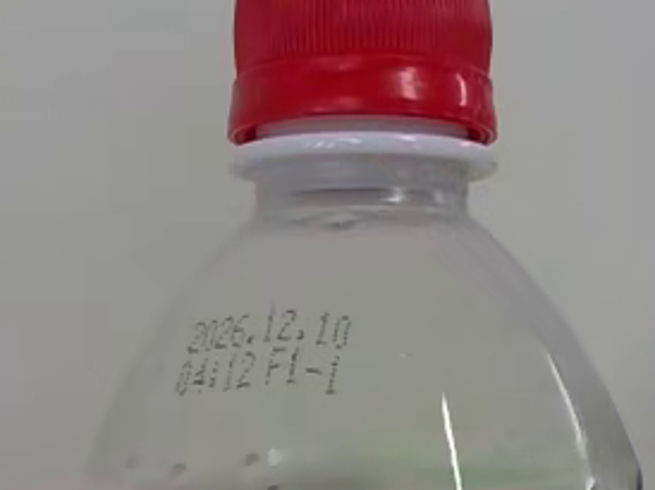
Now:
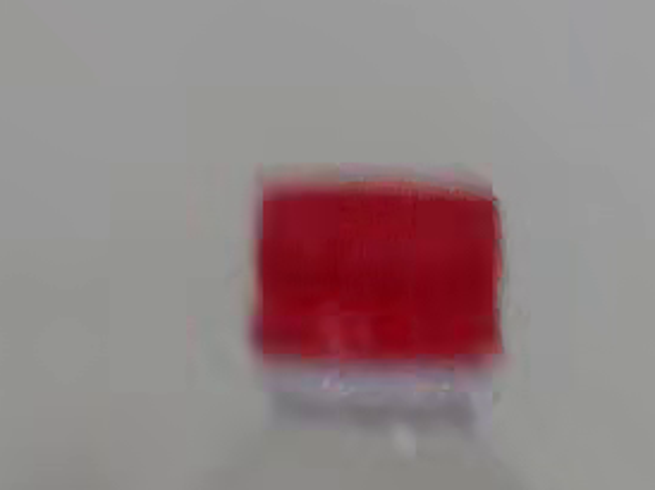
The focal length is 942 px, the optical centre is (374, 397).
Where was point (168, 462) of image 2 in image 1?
[129, 268]
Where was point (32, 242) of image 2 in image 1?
[53, 133]
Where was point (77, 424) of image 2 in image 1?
[78, 240]
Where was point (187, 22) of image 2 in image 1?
[133, 11]
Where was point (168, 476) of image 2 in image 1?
[130, 277]
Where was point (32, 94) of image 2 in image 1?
[53, 52]
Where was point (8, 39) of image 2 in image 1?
[41, 24]
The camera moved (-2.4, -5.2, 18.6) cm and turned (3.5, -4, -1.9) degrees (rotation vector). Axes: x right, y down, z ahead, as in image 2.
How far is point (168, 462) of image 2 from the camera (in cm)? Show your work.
Same point in image 1: (129, 268)
Lens distortion: small
With the camera's turn undone = (129, 268) rotated by (-3.5, 4, 1.9) degrees = (203, 321)
Parallax in y = 321 - 462 = -141 px
Pixels from centre = 321 - 397 = -76 px
Depth = (focal length * move down - pixels from centre * move ahead) / parallax = (942 * (-5.2) - (-76) * 18.6) / (-141) = (-4898.4 - (-1413.6)) / (-141) = -3484.8 / (-141) = 24.7 cm
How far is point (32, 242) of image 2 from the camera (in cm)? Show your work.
Same point in image 1: (53, 133)
Lens distortion: small
With the camera's turn undone = (53, 133) rotated by (-3.5, 4, 1.9) degrees = (137, 190)
Parallax in x = 137 - 32 = 105 px
Pixels from centre = 137 - 374 = -237 px
Depth = (focal length * move right - pixels from centre * move ahead) / parallax = (942 * (-2.4) - (-237) * 18.6) / 105 = (-2260.8 - (-4408.2)) / 105 = 2147.4 / 105 = 20.5 cm
